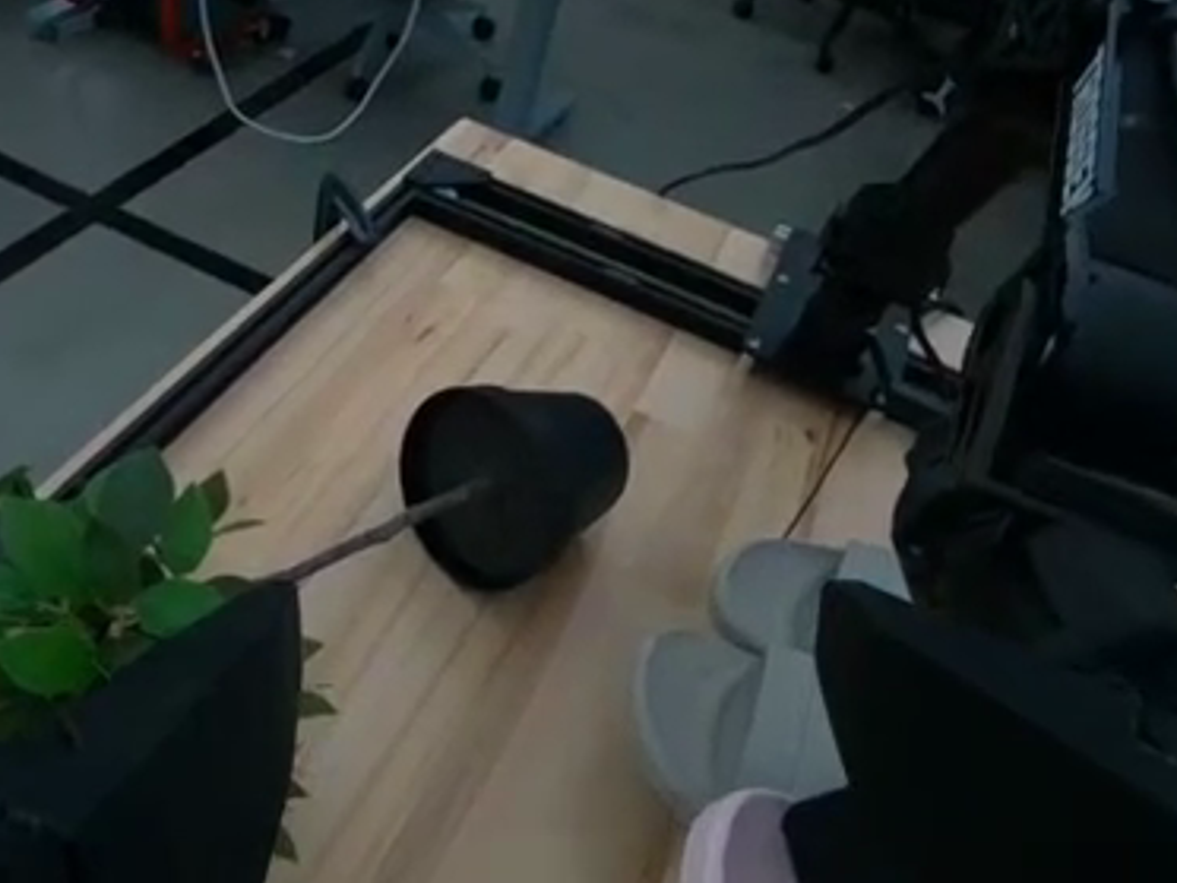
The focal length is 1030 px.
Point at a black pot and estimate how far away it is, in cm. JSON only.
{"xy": [514, 482], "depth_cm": 58.5}
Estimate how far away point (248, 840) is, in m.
0.09
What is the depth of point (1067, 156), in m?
0.35
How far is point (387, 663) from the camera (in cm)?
58.0
